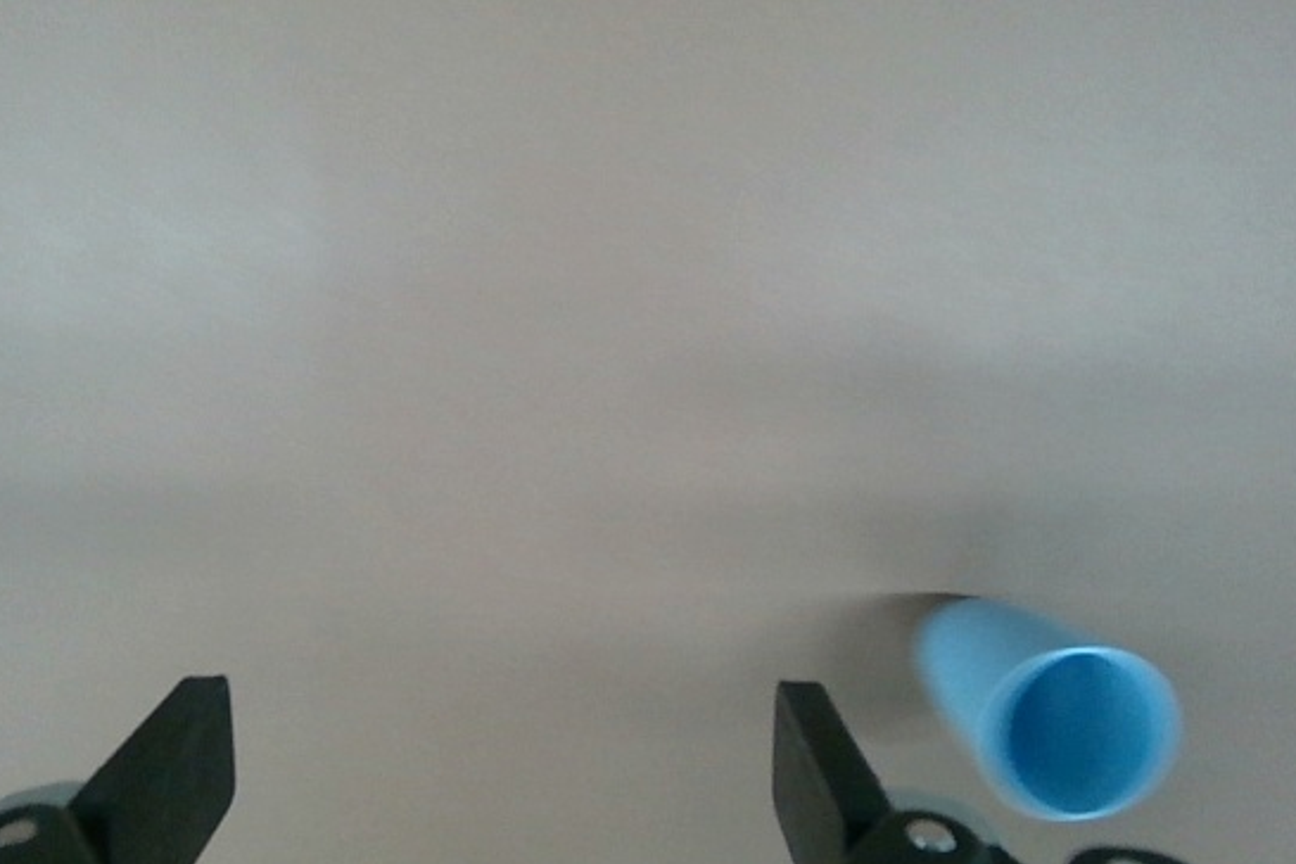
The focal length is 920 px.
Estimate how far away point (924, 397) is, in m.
0.468
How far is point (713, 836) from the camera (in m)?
0.487
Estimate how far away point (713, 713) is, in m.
0.481
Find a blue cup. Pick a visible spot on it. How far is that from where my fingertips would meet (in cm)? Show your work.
Where the fingertips would meet: pixel (502, 735), depth: about 16.4 cm
Blue cup: pixel (1066, 720), depth: about 43.7 cm
Forward = object depth - fingertip depth = 43.7 - 16.4 = 27.3 cm
Right of the fingertips: about 25.3 cm
Down from the fingertips: about 9.7 cm
Distance = sqrt(forward^2 + right^2 + down^2) = sqrt(27.3^2 + 25.3^2 + 9.7^2) = 38.5 cm
